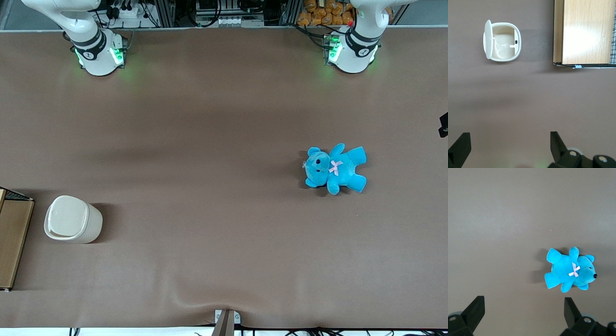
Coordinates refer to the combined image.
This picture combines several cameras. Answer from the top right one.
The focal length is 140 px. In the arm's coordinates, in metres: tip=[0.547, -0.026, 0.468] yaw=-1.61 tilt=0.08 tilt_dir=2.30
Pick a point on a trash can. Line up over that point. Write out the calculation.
Trash can: pixel (506, 46)
Spot straight below the gripper: (524, 77)
Error right in the picture ≈ -0.060 m
Error up in the picture ≈ 0.132 m
Picture right, in the arm's axes = (cos(yaw), sin(yaw)) = (cos(-1.61), sin(-1.61)) = (-0.039, -0.999)
Picture up, in the arm's axes = (-sin(yaw), cos(yaw)) = (0.999, -0.039)
Move = error right * picture right + error up * picture up = -0.060 * (-0.039, -0.999) + 0.132 * (0.999, -0.039) = (0.134, 0.055) m
Target = tip + move = (0.547, -0.026) + (0.134, 0.055) = (0.681, 0.029) m
Distance to move = sqrt(0.134^2 + 0.055^2) = 0.145 m
Lined up before moving (within 0.02 m)? 0.145 >= 0.02, so no
